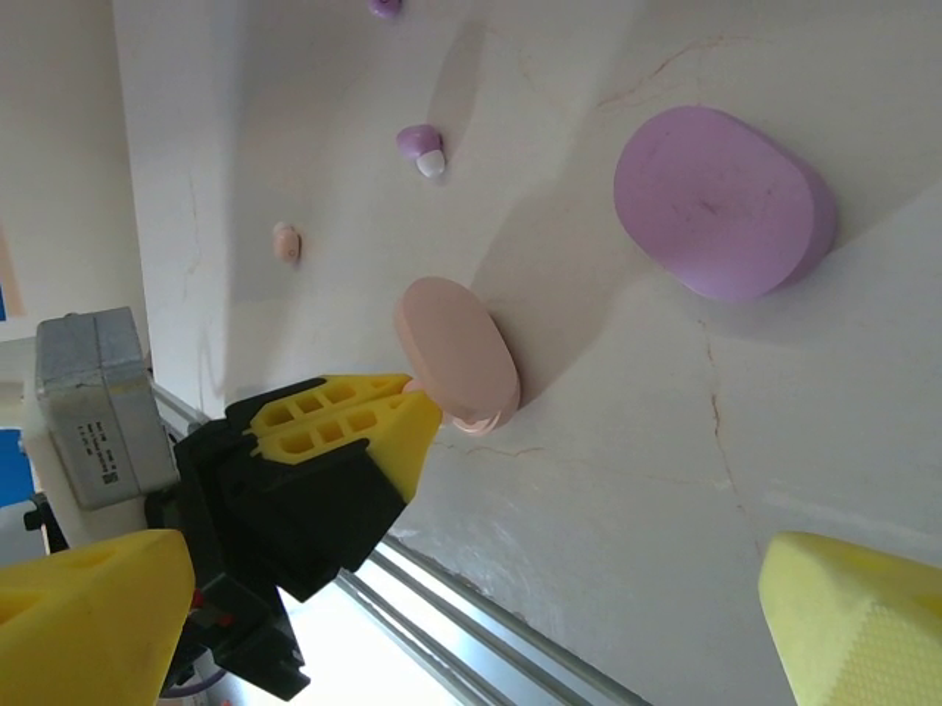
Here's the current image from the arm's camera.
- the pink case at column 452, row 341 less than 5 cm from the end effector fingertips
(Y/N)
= N.
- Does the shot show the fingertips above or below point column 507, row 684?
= Above.
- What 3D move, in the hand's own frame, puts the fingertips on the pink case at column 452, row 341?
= Left: 0.8 cm, down: 2.0 cm, forward: 12.4 cm.
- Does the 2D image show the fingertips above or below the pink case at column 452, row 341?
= Below.
